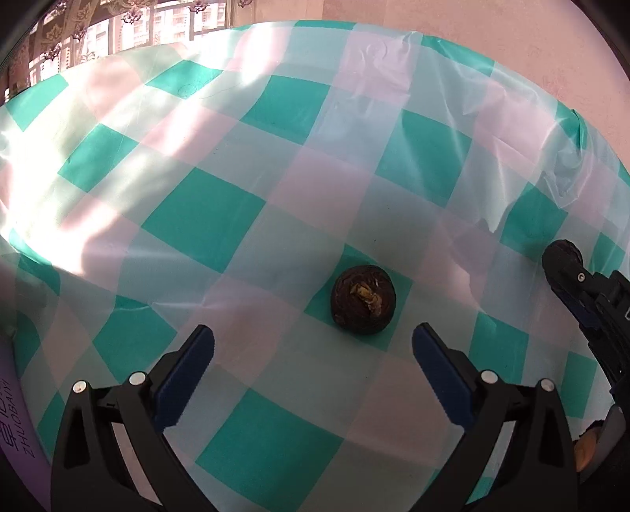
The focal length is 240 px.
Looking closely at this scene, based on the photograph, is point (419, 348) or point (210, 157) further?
point (210, 157)

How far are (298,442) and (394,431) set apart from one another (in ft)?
0.171

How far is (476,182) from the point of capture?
5.54 inches

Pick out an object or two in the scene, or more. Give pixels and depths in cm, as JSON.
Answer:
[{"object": "dark brown round fruit", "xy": [363, 300], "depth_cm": 13.1}, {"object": "green-and-white checked tablecloth", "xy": [205, 221], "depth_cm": 13.2}]

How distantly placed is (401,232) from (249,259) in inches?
4.10

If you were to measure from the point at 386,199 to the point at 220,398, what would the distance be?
0.165 metres

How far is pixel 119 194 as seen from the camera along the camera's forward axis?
0.115 m

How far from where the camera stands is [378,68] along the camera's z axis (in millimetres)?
135

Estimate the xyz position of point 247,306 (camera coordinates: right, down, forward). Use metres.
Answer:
(-0.041, 0.029, 0.142)

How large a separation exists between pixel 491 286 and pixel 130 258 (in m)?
0.253

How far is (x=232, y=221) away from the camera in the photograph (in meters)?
0.139

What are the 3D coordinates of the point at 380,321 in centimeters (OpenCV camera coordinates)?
(3.8, 3.6, 13.2)

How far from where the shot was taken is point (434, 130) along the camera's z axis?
138 mm

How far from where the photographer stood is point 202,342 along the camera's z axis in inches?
3.65

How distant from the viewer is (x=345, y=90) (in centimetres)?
15.2

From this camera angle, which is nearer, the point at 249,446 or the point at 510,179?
the point at 249,446

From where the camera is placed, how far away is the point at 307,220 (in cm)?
16.2

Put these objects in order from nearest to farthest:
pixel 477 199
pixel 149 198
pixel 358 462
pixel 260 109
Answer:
pixel 358 462 < pixel 149 198 < pixel 477 199 < pixel 260 109
